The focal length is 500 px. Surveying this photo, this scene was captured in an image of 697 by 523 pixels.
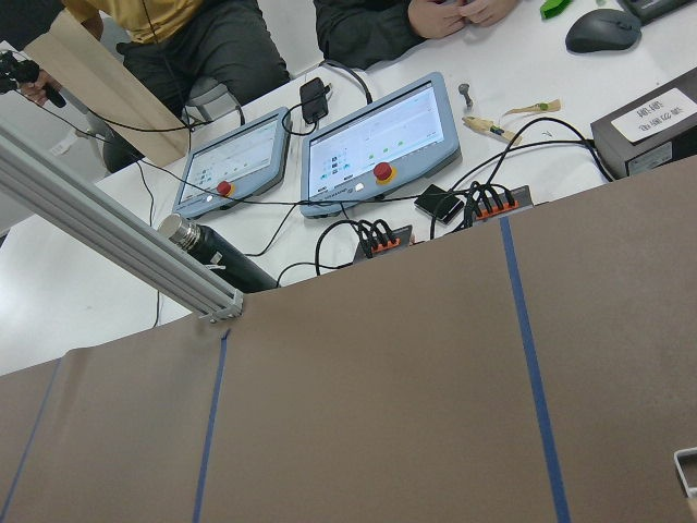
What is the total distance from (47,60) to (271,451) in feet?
3.337

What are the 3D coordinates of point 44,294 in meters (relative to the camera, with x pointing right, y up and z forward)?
(-0.791, -0.090, 1.300)

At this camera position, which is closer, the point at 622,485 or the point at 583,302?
the point at 622,485

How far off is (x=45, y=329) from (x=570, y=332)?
119.0 cm

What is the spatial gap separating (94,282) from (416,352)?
0.949 metres

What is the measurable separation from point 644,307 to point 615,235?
82mm

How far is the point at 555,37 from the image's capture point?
2.740 feet

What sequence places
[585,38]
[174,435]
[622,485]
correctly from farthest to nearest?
[585,38]
[174,435]
[622,485]

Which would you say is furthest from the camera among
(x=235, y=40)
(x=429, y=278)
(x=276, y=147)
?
(x=235, y=40)

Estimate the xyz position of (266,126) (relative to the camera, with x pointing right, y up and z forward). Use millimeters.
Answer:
(-184, 293, 1112)

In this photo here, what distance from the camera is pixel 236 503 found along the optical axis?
55.5 cm

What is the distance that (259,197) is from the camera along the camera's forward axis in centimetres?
102.7

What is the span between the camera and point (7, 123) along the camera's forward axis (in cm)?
47.6

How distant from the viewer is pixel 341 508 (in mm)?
492

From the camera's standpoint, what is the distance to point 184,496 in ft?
1.960

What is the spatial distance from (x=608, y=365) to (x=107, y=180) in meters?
1.443

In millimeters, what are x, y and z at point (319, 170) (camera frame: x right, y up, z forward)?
(-56, 165, 928)

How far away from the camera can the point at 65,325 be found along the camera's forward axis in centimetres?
116.3

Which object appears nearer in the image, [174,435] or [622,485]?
[622,485]

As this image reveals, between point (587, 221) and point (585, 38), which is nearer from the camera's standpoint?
point (587, 221)

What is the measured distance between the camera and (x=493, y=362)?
1.613 ft

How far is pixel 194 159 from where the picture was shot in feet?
3.978

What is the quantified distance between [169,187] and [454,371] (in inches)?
38.78
